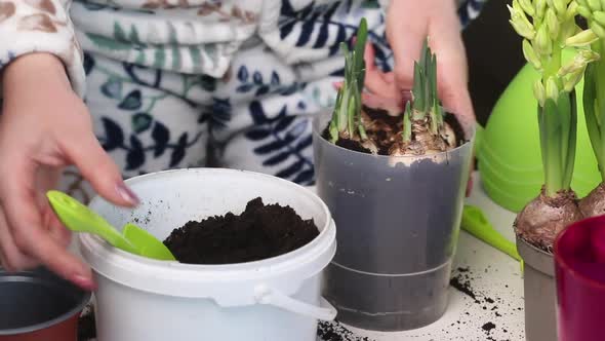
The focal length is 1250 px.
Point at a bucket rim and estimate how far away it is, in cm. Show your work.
Position in the image: (211, 271)
Opposite edges: (84, 255), (334, 234)
Size in the image = sqrt((334 - 84)^2 + (255 - 234)^2) = 251 px
Real size ≈ 17.9 cm
Depth = focal length * real size / size in the image = 1250 * 17.9 / 251 = 89.1 cm
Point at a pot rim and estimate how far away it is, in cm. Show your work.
Position in the image: (462, 120)
Opposite edges: (313, 135), (473, 143)
Size in the image = sqrt((473 - 313)^2 + (143 - 135)^2) = 160 px
Real size ≈ 14.2 cm
Depth = focal length * real size / size in the image = 1250 * 14.2 / 160 = 110.9 cm
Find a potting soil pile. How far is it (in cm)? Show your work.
Position in the image: (242, 236)
Opposite edges: (168, 247), (316, 226)
Size in the image = sqrt((316 - 168)^2 + (247 - 226)^2) = 149 px
Real size ≈ 11.6 cm
Depth = focal length * real size / size in the image = 1250 * 11.6 / 149 = 97.3 cm
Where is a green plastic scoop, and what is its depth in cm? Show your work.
Position in the image: (106, 229)
Opposite edges: (46, 196), (174, 260)
Size in the image = sqrt((174 - 46)^2 + (260 - 196)^2) = 143 px
Real size ≈ 10.3 cm
Depth = focal length * real size / size in the image = 1250 * 10.3 / 143 = 90.0 cm
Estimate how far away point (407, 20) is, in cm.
124.9
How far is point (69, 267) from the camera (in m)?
0.918
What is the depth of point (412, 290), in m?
1.088
